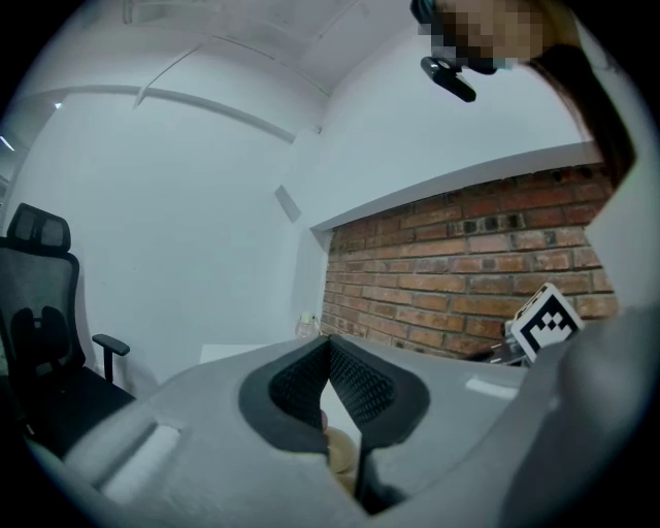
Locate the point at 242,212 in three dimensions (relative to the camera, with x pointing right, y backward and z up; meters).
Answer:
(-0.494, -0.801, 0.275)

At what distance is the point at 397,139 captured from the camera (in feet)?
1.549

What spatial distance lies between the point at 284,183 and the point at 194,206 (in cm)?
51.2

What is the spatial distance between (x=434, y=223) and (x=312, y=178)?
2.523 feet

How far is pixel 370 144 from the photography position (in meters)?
0.587

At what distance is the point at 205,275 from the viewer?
675 mm

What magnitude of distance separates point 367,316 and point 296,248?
0.518 meters

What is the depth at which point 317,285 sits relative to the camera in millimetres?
909

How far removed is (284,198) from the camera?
2.912 ft

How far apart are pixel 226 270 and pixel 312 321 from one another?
1.737 feet

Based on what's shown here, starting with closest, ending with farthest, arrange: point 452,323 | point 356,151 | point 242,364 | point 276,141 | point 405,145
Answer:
point 242,364 → point 452,323 → point 405,145 → point 356,151 → point 276,141

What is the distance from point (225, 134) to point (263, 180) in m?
0.415

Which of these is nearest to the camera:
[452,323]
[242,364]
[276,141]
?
[242,364]

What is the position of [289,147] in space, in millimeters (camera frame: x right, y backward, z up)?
(-284, -941, 801)

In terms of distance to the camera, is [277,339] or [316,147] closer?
[277,339]

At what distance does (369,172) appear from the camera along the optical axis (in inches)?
22.35

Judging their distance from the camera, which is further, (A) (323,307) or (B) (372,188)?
(A) (323,307)

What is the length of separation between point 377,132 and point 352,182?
0.264 meters

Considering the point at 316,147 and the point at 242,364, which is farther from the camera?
the point at 316,147

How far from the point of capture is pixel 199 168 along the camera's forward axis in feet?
2.110

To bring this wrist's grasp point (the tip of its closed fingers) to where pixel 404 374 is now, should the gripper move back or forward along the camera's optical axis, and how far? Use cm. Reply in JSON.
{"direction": "back", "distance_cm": 5.3}

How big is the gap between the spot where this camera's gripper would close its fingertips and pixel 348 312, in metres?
0.658

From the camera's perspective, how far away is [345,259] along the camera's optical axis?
820 millimetres

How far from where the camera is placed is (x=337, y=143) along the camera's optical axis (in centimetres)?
82.6

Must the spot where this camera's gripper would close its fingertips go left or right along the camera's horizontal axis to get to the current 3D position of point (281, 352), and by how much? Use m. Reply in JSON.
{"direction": "left", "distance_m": 0.035}

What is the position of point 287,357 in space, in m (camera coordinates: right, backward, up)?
(-0.022, -0.074, -0.051)

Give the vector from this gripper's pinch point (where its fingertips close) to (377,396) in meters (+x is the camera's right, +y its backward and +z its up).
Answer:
(0.015, 0.052, -0.011)
